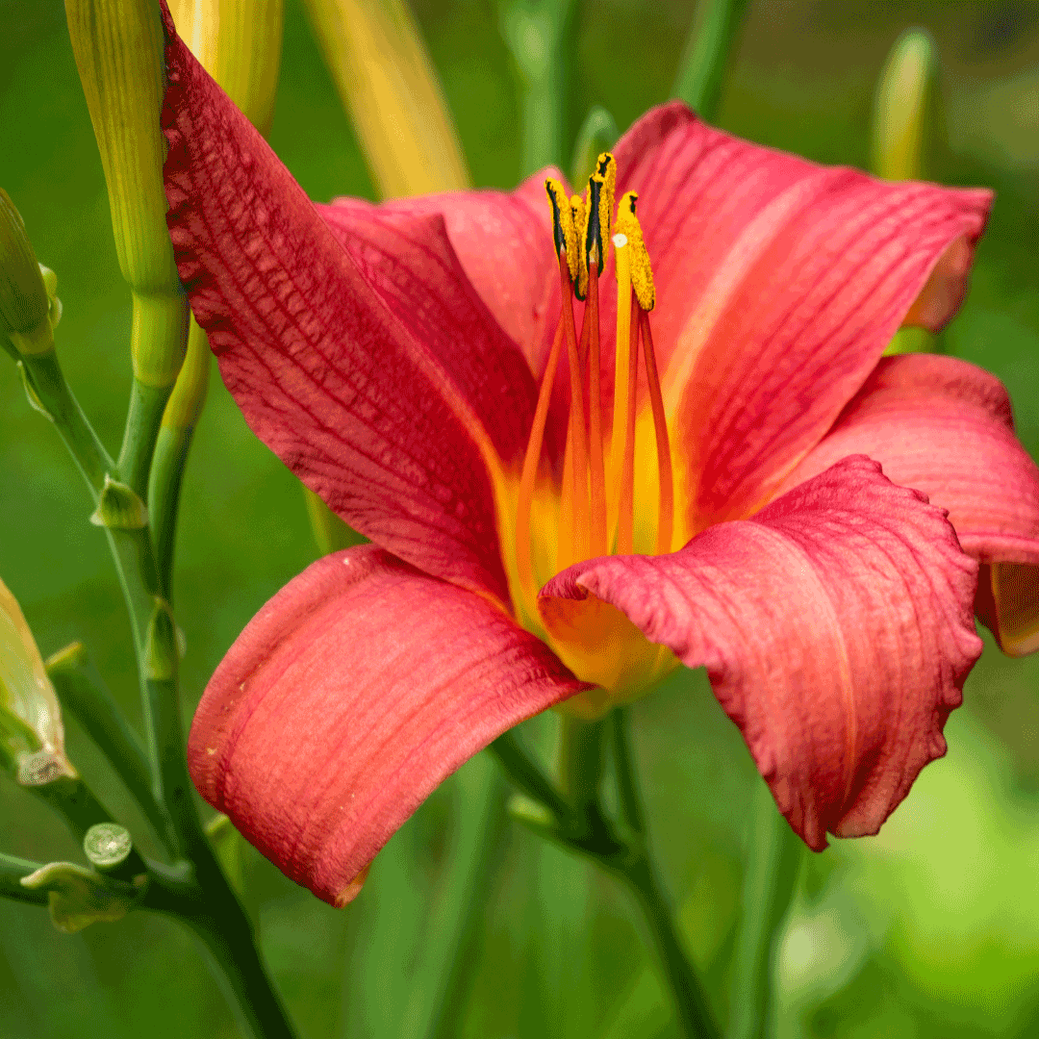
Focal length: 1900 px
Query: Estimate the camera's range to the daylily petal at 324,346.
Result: Roughly 20.0 cm
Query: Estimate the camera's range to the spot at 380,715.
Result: Roughly 18.8 cm
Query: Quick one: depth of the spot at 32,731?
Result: Roughly 19.9 cm
